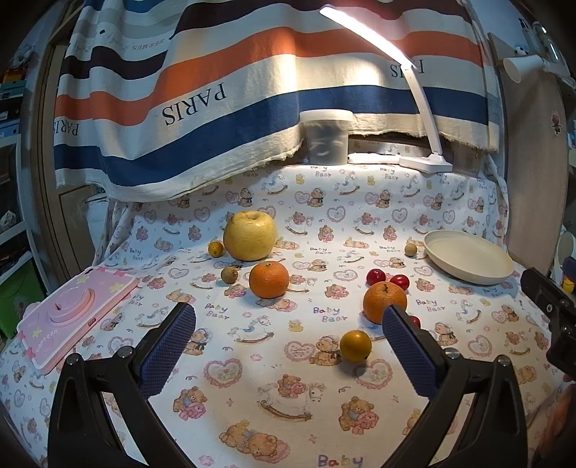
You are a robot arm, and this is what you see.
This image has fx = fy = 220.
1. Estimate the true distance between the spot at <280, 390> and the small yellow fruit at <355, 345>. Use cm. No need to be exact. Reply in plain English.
roughly 7 cm
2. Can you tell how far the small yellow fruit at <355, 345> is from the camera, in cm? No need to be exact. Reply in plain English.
The camera is 17 cm from the small yellow fruit at <355, 345>.
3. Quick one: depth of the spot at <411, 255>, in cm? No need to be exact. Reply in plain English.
Roughly 35 cm from the viewpoint.
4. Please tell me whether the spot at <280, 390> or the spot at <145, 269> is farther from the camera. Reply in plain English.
The spot at <145, 269>, it's more distant.
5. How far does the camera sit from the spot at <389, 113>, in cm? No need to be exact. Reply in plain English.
It's roughly 41 cm from the lens.
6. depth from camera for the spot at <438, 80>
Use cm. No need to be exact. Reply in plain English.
Looks like 28 cm.
